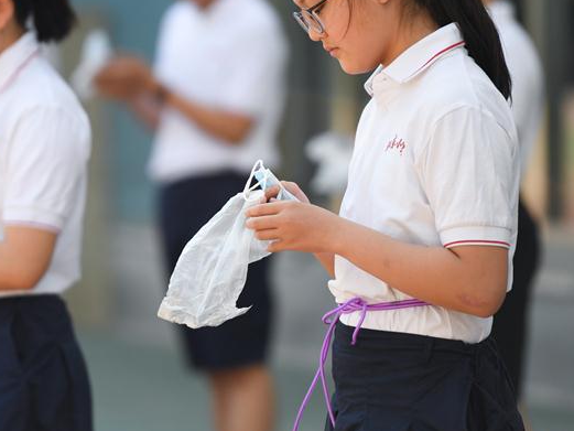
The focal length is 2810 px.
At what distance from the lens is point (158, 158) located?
10284mm

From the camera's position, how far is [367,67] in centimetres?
522

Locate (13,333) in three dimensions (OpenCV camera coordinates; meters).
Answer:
(-0.62, 0.27, 6.34)

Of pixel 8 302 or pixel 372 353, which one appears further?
pixel 8 302

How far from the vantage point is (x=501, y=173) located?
15.9 ft

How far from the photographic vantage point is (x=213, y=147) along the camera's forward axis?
9934 mm

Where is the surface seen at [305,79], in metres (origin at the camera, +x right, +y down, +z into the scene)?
(0.10, -0.73, 15.10)

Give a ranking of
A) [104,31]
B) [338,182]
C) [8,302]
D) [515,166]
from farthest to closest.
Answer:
1. [104,31]
2. [338,182]
3. [8,302]
4. [515,166]

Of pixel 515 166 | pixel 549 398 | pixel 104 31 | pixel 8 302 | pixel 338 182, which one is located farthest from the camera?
pixel 104 31

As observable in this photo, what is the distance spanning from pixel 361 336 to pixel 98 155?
10.5 meters

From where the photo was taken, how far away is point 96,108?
15511 mm

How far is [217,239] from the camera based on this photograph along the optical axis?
522 centimetres

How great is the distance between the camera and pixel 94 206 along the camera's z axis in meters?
15.5

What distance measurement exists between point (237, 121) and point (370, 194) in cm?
477

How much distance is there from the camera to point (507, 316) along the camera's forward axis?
315 inches

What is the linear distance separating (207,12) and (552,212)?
3.76m

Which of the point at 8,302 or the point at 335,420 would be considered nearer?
the point at 335,420

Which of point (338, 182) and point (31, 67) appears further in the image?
point (338, 182)

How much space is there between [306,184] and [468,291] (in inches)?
397

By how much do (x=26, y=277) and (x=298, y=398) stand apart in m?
6.84

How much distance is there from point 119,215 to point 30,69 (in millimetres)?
9809

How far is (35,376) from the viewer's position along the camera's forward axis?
6.32 metres

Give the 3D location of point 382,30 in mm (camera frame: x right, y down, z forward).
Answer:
(174, -336, 5095)
